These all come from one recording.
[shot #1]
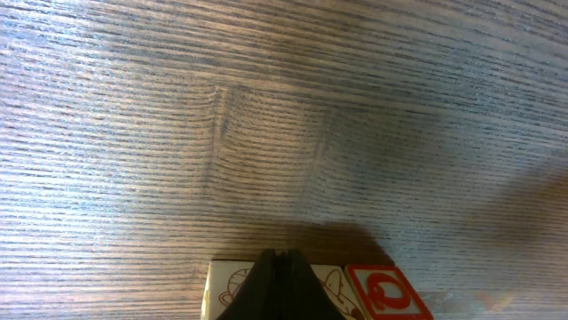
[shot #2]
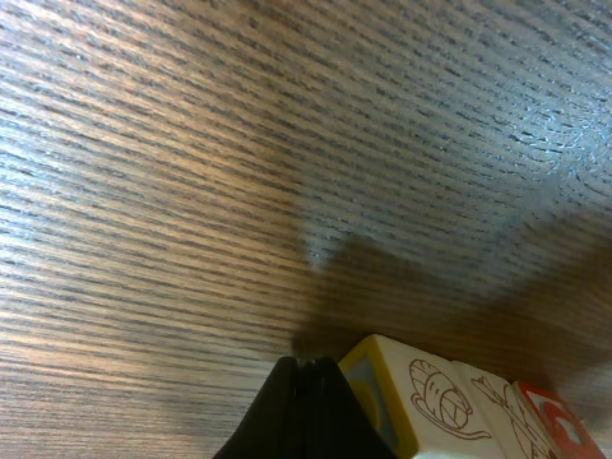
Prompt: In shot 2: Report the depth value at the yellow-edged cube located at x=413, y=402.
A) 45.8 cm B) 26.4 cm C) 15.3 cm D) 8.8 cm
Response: D

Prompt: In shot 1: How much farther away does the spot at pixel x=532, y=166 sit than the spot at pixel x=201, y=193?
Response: 2.6 cm

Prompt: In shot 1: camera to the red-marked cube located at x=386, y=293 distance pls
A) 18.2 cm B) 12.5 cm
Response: B

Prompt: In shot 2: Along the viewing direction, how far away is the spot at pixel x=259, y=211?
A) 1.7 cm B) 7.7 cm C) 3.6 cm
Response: B

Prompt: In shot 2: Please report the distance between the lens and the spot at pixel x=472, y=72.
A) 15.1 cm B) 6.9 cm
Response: B

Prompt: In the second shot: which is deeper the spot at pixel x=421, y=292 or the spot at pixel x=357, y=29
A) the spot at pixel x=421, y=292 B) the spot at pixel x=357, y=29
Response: A

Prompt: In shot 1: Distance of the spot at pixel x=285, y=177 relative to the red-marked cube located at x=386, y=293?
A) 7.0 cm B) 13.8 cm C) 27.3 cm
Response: A

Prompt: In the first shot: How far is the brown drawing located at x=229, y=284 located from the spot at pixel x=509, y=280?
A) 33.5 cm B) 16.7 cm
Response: B

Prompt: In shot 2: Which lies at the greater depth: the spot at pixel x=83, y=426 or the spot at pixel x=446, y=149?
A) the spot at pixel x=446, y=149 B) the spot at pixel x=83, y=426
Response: B

